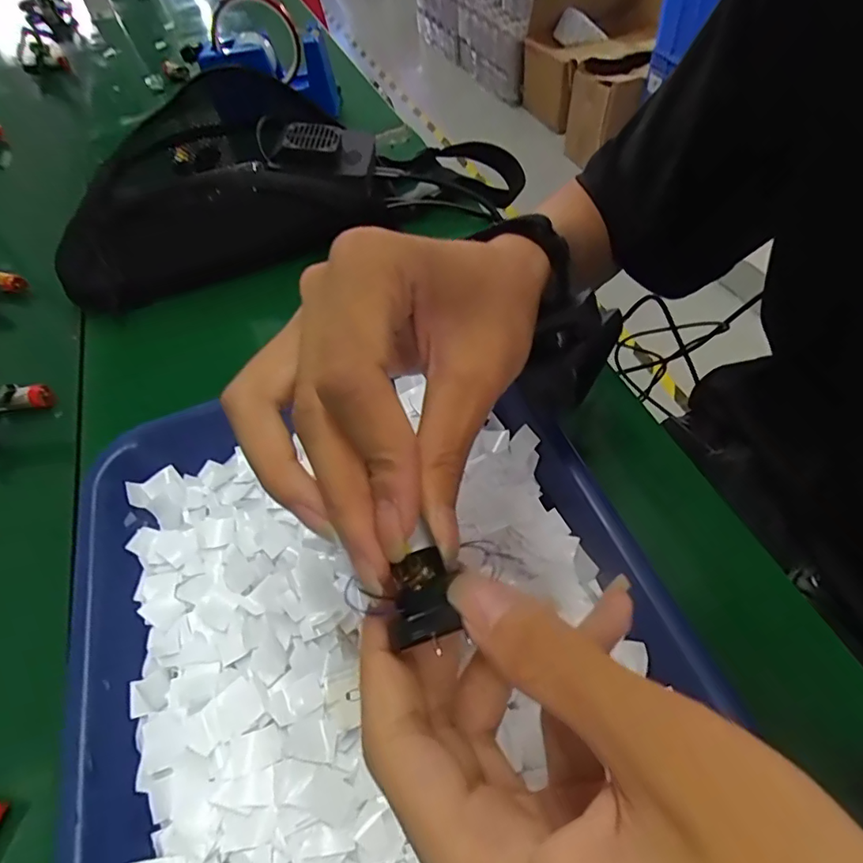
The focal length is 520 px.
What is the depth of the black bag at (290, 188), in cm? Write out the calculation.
Edges: (54, 272), (516, 159)
True size ≈ 41.1 cm
Size in pixels = √((516 - 54)² + (272 - 159)²) = 476 px
Distance = focal length · true size / size in pixels = 520 · 41.1 / 476 = 44.9 cm
